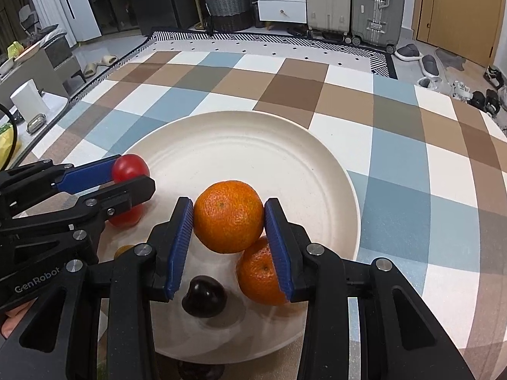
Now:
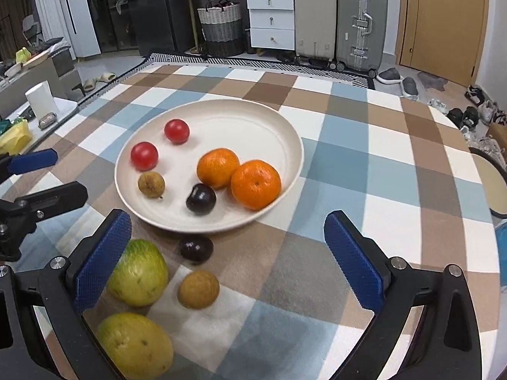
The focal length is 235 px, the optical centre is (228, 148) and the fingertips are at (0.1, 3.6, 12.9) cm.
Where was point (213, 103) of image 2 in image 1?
[218, 117]
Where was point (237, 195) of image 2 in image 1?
[256, 293]
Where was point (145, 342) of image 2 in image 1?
out of view
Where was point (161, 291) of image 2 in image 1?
out of view
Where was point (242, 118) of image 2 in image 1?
[260, 139]
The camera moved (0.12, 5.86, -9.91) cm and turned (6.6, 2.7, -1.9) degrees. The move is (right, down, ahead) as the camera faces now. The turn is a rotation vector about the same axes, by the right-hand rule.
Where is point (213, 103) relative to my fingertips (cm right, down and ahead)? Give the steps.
Same point in image 1: (218, 117)
Lens distortion: small
Corrected for the turn = (218, 117) rotated by (-6.6, -2.7, 1.9) degrees = (208, 144)
Disparity in y = 144 − 103 = 41 px
Pixels from centre = 144 − 148 = -4 px
Depth = (focal length × move down − pixels from centre × move ahead) ÷ disparity = (235 × 5.86 − (-4) × (-9.91)) ÷ 41 = (1377.1 − 39.64) ÷ 41 = 1337.46 ÷ 41 = 32.6 cm
Right of the camera = (x − centre x) × depth ÷ focal length = (213 − 228) × 32.6 ÷ 235 = -2.1 cm
Down from the camera = (y − centre y) × depth ÷ focal length = (103 − 148) × 32.6 ÷ 235 = -6.2 cm
Offset = (right, down, depth) − fingertips = (-2.1, -6.2, 32.6) − (0.1, 3.6, 12.9) = (-2.2, -9.8, 19.7) cm
If I closed now, would that point be between the fingertips? no
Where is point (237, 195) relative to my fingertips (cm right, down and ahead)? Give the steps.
Same point in image 1: (256, 293)
Lens distortion: too large to triangulate
Estimated depth ≈ 20.1 cm
Right of the camera = (x − centre x) × depth ÷ focal length = (237 − 228) × 20.1 ÷ 235 = 0.8 cm
Down from the camera = (y − centre y) × depth ÷ focal length = (195 − 148) × 20.1 ÷ 235 = 4.0 cm
Offset = (right, down, depth) − fingertips = (0.8, 4.0, 20.1) − (0.1, 3.6, 12.9) = (0.7, 0.4, 7.2) cm
If I closed now, would that point be between the fingertips? no
